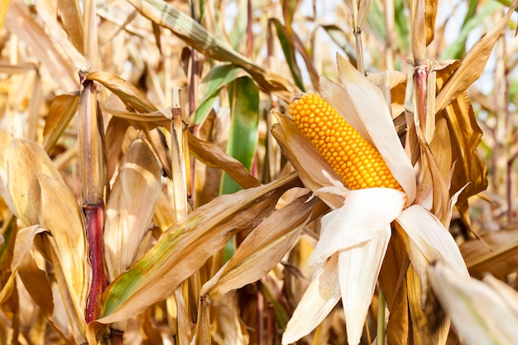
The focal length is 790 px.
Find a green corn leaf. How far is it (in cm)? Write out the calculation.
Location: (242, 126)
Edge pixels: (233, 192), (247, 77)
Size in pixels = √((247 − 233)² + (192 − 77)²) = 116 px
True size ≈ 17.4 cm
Distance = focal length × true size ÷ size in pixels = 790 × 17.4 ÷ 116 = 118.5 cm
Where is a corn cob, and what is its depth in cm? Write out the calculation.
Location: (340, 144)
Edge pixels: (294, 98), (401, 189)
Size in pixels = √((401 − 294)² + (189 − 98)²) = 140 px
True size ≈ 14.7 cm
Distance = focal length × true size ÷ size in pixels = 790 × 14.7 ÷ 140 = 83.0 cm
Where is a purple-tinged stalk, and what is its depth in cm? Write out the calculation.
Location: (93, 188)
Edge pixels: (85, 71), (95, 317)
Size in pixels = √((95 − 85)² + (317 − 71)²) = 246 px
True size ≈ 29.7 cm
Distance = focal length × true size ÷ size in pixels = 790 × 29.7 ÷ 246 = 95.4 cm
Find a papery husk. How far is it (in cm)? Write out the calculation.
Location: (370, 119)
Edge pixels: (337, 55), (414, 197)
Size in pixels = √((414 − 337)² + (197 − 55)²) = 162 px
True size ≈ 17.1 cm
Distance = focal length × true size ÷ size in pixels = 790 × 17.1 ÷ 162 = 83.4 cm
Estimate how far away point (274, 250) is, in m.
0.882
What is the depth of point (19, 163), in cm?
96.7
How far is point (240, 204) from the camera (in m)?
0.914
